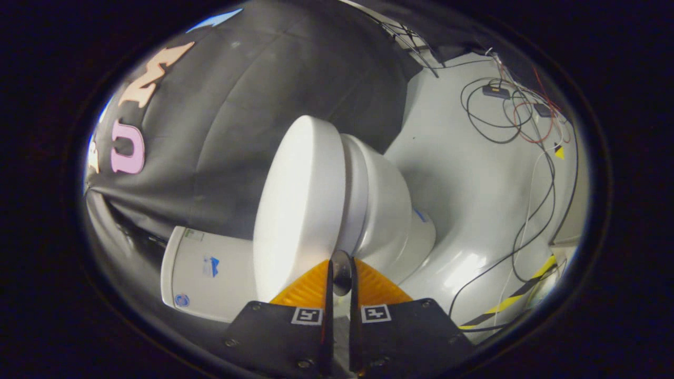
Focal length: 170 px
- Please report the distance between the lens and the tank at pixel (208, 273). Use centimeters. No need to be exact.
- 30 centimeters.
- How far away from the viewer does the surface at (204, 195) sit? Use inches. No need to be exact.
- 23 inches.
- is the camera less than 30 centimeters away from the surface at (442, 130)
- Nope.
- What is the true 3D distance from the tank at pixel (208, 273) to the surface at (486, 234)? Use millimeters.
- 707 millimeters.
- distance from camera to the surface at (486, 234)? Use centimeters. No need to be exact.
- 29 centimeters.
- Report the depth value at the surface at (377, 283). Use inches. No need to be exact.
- 4 inches.
